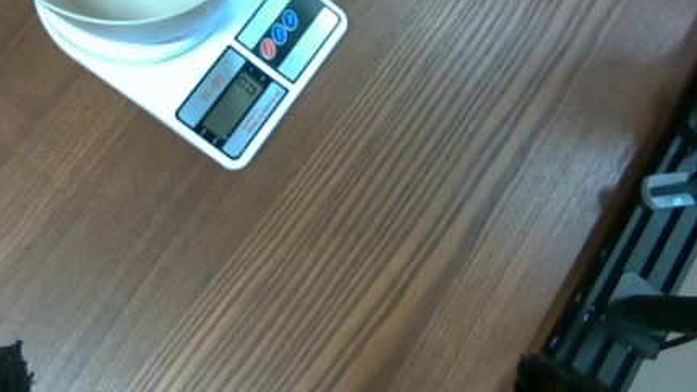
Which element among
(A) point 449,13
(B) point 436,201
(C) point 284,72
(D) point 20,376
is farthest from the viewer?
(A) point 449,13

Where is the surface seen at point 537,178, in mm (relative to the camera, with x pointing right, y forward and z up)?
(148, 436, 14)

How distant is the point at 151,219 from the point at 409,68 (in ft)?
0.760

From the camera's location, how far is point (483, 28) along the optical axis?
0.448 meters

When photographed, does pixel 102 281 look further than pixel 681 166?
No

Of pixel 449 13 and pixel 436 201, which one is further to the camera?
pixel 449 13

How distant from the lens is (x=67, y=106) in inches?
14.33

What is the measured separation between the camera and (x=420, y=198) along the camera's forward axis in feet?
1.352

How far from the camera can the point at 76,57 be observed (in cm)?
35.3

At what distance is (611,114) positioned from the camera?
461 millimetres

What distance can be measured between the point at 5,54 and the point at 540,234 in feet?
1.408

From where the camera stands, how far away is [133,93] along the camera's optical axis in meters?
0.354

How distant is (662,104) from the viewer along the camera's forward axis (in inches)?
18.62

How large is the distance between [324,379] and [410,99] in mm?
222

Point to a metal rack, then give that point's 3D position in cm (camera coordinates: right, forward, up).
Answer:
(696, 191), at (26.0, 42.8, 0.3)

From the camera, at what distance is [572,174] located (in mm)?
444

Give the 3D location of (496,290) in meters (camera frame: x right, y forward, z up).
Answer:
(0.110, 0.414, -0.072)

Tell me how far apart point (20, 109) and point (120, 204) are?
0.103 m
